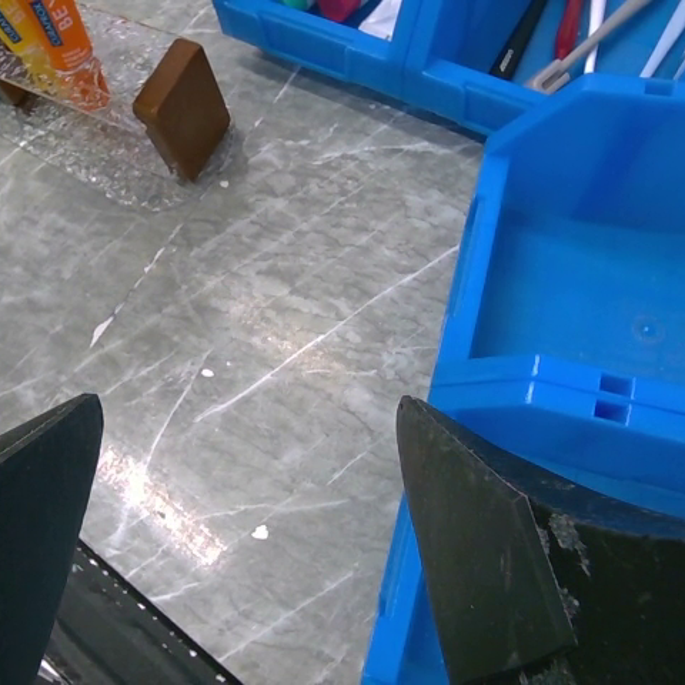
Prompt: tool tip to the blue bin at column 592, row 264, distance please
Response: Around 11.3 inches

Prompt: Can you see if the red toothbrush at column 567, row 32 is left of the fingertips?
Response: No

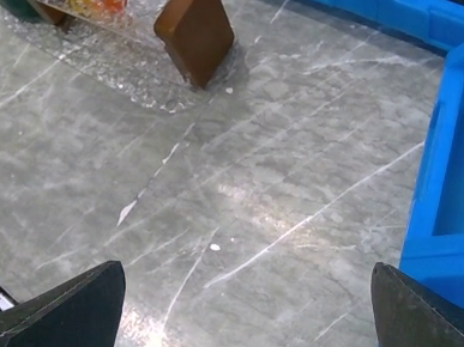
Prompt: tool tip to the brown block at column 193, row 26, distance please
Response: Around 10.8 inches

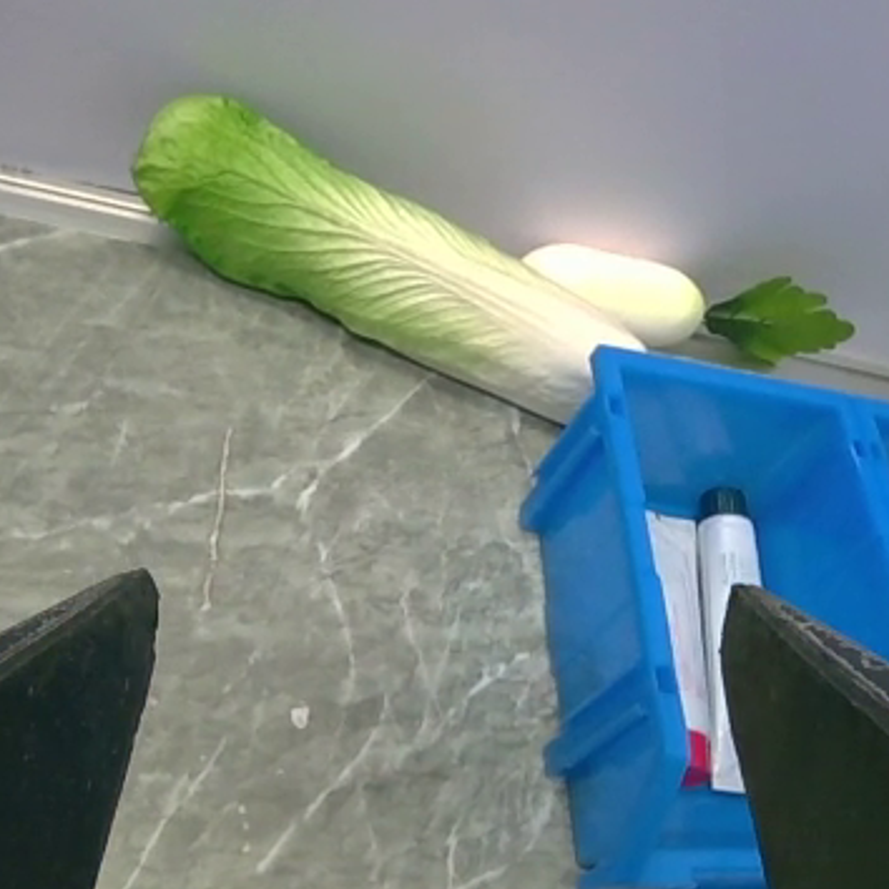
Prompt: tool tip to the blue bin at column 845, row 478, distance please
Response: Around 16.1 inches

